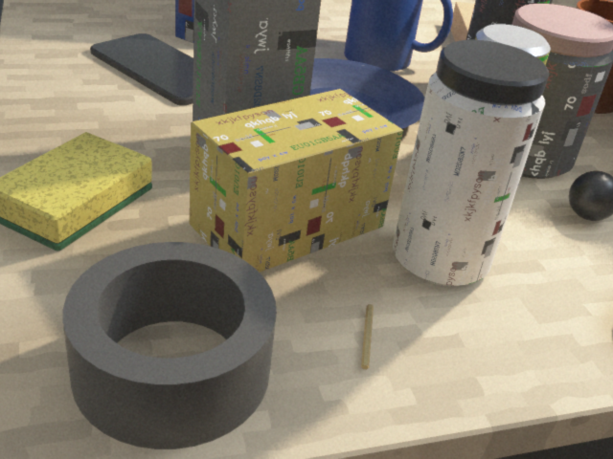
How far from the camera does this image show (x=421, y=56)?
0.825 m

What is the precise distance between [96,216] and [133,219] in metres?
0.028

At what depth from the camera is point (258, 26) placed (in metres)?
0.503

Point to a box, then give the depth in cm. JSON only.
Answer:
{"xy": [291, 177], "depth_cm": 44.9}

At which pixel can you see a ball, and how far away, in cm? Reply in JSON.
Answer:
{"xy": [595, 195], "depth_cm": 55.2}

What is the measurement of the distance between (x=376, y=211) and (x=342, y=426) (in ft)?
0.607

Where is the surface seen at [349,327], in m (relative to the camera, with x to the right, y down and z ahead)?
(0.026, 0.061, 0.446)

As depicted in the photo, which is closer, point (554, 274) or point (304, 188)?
point (304, 188)

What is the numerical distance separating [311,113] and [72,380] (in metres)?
0.237

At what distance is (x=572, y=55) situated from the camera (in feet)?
1.827

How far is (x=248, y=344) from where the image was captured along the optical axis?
1.176ft

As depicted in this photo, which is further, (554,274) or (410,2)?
(410,2)

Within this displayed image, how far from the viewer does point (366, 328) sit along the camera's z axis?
44.2 centimetres

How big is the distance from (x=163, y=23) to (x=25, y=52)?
166 millimetres

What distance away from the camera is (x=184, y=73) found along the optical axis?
0.702 metres

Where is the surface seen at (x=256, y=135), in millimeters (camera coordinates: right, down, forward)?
(-32, -60, 461)

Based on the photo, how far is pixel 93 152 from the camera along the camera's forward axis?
0.528 meters

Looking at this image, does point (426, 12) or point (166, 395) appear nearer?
point (166, 395)

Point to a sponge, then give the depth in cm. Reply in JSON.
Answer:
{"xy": [69, 190], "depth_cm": 48.5}

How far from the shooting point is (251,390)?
1.212ft
